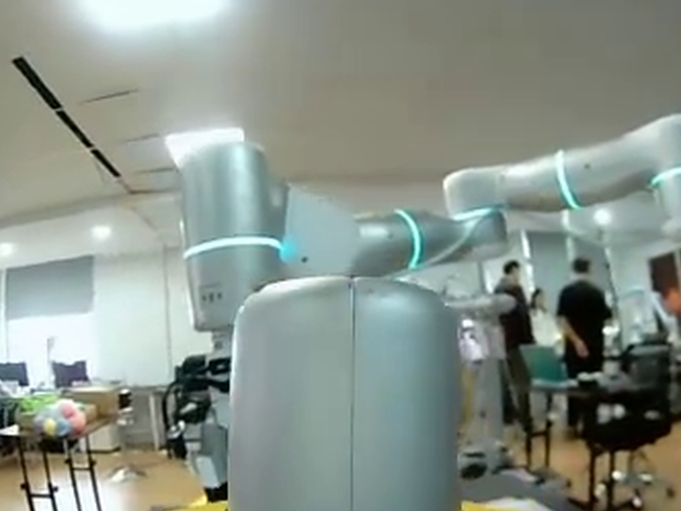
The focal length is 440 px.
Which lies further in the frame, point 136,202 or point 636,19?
point 136,202

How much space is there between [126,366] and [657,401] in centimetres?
500.4

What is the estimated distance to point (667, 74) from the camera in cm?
224.7

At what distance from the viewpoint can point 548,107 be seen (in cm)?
291.5

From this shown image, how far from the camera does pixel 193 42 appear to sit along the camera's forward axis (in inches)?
80.23

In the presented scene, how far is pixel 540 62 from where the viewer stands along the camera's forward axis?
2.392 m

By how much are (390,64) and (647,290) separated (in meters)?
3.847

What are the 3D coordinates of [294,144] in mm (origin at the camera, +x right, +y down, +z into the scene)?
(-368, -895, 3402)

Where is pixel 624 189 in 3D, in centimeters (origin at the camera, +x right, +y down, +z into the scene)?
(42.7, -11.6, 55.6)

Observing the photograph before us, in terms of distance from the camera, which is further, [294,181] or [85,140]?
[294,181]

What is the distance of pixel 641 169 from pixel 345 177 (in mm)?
3672

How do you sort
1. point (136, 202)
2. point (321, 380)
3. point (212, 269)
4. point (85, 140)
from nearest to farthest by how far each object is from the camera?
point (321, 380) < point (212, 269) < point (85, 140) < point (136, 202)

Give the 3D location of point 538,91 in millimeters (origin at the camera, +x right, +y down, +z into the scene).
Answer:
(1378, -1217, 2723)

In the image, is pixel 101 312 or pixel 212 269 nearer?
pixel 212 269

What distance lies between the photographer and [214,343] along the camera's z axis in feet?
1.313

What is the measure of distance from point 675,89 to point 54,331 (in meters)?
6.593

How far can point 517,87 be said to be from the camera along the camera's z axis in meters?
2.688

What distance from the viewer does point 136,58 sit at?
2.041 meters

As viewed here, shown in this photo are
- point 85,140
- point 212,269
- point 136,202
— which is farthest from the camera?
point 136,202

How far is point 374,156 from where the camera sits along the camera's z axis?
372.1 centimetres

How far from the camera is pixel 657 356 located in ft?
7.532

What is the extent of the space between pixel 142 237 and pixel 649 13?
5.097 m

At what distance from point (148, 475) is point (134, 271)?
239.1 centimetres
